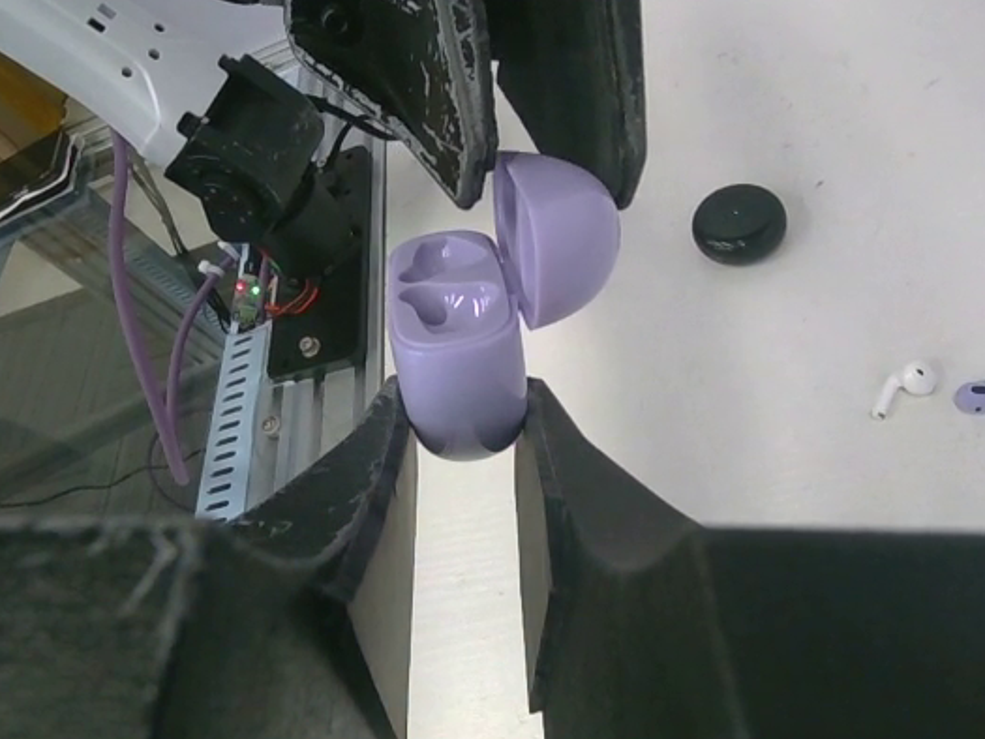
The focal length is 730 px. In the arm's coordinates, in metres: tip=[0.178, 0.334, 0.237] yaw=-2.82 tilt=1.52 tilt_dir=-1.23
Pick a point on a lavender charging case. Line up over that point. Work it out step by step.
Lavender charging case: pixel (464, 291)
Spot straight below the gripper: (470, 393)
Offset right in the image ~ 0.015 m
Offset up in the image ~ -0.006 m, after correcting for the viewing angle (in raw pixels, the point is above the landing spot)
Image right, in the arm's axes = (cos(yaw), sin(yaw)) = (cos(-2.82), sin(-2.82)) = (-0.949, -0.316)
Image up, in the arm's axes = (-sin(yaw), cos(yaw)) = (0.316, -0.949)
Move = offset right * image right + offset up * image up = 0.015 * (-0.949, -0.316) + (-0.006) * (0.316, -0.949) = (-0.016, 0.001) m
Target = tip + move = (0.178, 0.334) + (-0.016, 0.001) = (0.162, 0.335) m
Distance to move = sqrt((-0.016)**2 + 0.001**2) = 0.016 m
Lined up before the move (within 0.02 m)? 0.016 < 0.02, so yes
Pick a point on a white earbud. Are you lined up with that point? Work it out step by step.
White earbud: pixel (918, 377)
Spot straight below the gripper: (470, 393)
Offset right in the image ~ 0.129 m
Offset up in the image ~ 0.091 m
Image right, in the arm's axes = (cos(yaw), sin(yaw)) = (cos(-2.82), sin(-2.82)) = (-0.949, -0.316)
Image up, in the arm's axes = (-sin(yaw), cos(yaw)) = (0.316, -0.949)
Move = offset right * image right + offset up * image up = 0.129 * (-0.949, -0.316) + 0.091 * (0.316, -0.949) = (-0.094, -0.127) m
Target = tip + move = (0.178, 0.334) + (-0.094, -0.127) = (0.084, 0.207) m
Distance to move = sqrt((-0.094)**2 + (-0.127)**2) = 0.158 m
Lined up (within 0.02 m)? 0.158 >= 0.02, so no
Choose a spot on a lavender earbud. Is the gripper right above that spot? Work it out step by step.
Lavender earbud: pixel (976, 396)
Spot straight below the gripper: (470, 393)
Offset right in the image ~ 0.146 m
Offset up in the image ~ 0.076 m
Image right, in the arm's axes = (cos(yaw), sin(yaw)) = (cos(-2.82), sin(-2.82)) = (-0.949, -0.316)
Image up, in the arm's axes = (-sin(yaw), cos(yaw)) = (0.316, -0.949)
Move = offset right * image right + offset up * image up = 0.146 * (-0.949, -0.316) + 0.076 * (0.316, -0.949) = (-0.115, -0.118) m
Target = tip + move = (0.178, 0.334) + (-0.115, -0.118) = (0.063, 0.216) m
Distance to move = sqrt((-0.115)**2 + (-0.118)**2) = 0.165 m
Lined up (within 0.02 m)? 0.165 >= 0.02, so no
